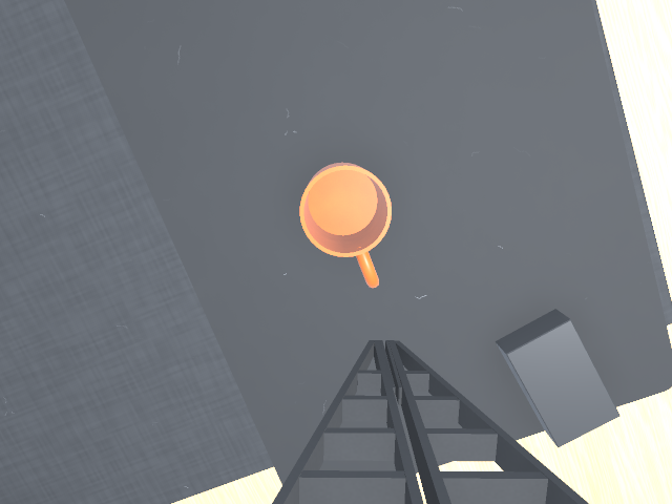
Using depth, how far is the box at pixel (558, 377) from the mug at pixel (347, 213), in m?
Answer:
0.236 metres
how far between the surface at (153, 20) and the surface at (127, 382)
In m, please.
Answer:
0.319 metres
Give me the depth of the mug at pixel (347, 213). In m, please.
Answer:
0.416 metres
